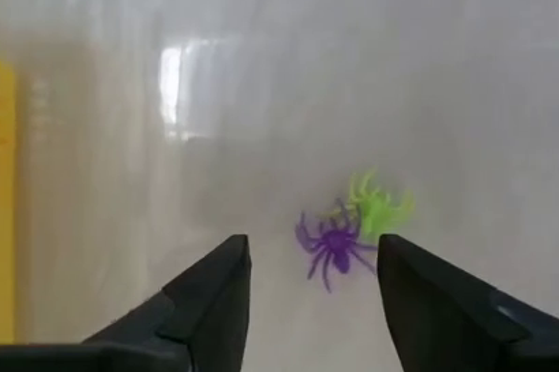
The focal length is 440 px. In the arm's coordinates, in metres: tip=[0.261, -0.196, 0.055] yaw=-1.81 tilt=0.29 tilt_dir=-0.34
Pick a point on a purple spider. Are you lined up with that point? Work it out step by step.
Purple spider: pixel (333, 247)
Going straight down, the gripper lands at: (299, 228)
Gap right in the picture ~ 0.011 m
Gap up in the picture ~ -0.007 m
Picture right, in the arm's axes = (cos(yaw), sin(yaw)) = (cos(-1.81), sin(-1.81)) = (-0.237, -0.972)
Picture up, in the arm's axes = (-sin(yaw), cos(yaw)) = (0.972, -0.237)
Move = gap right * picture right + gap up * picture up = 0.011 * (-0.237, -0.972) + (-0.007) * (0.972, -0.237) = (-0.009, -0.009) m
New position = tip + move = (0.261, -0.196) + (-0.009, -0.009) = (0.252, -0.205) m
Distance to move = sqrt((-0.009)**2 + (-0.009)**2) = 0.013 m
Lined up (within 0.02 m)? 0.013 < 0.02, so yes
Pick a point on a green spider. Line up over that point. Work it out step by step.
Green spider: pixel (376, 209)
Going straight down, the gripper lands at: (299, 228)
Gap right in the picture ~ 0.026 m
Gap up in the picture ~ 0.006 m
Picture right, in the arm's axes = (cos(yaw), sin(yaw)) = (cos(-1.81), sin(-1.81)) = (-0.237, -0.972)
Picture up, in the arm's axes = (-sin(yaw), cos(yaw)) = (0.972, -0.237)
Move = gap right * picture right + gap up * picture up = 0.026 * (-0.237, -0.972) + 0.006 * (0.972, -0.237) = (0.000, -0.027) m
New position = tip + move = (0.261, -0.196) + (0.000, -0.027) = (0.261, -0.223) m
Distance to move = sqrt(0.000**2 + (-0.027)**2) = 0.027 m
Lined up to begin with (within 0.02 m)? 0.027 >= 0.02, so no
